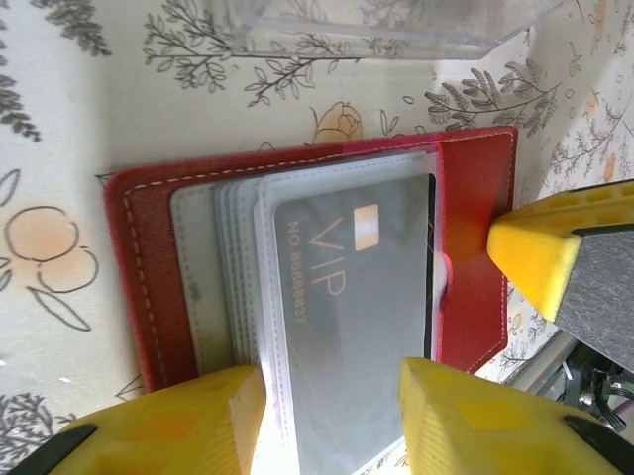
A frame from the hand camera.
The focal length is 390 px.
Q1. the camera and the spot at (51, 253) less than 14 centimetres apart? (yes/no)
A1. yes

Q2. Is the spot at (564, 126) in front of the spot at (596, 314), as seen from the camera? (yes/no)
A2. no

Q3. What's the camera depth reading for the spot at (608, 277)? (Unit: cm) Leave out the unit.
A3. 12.3

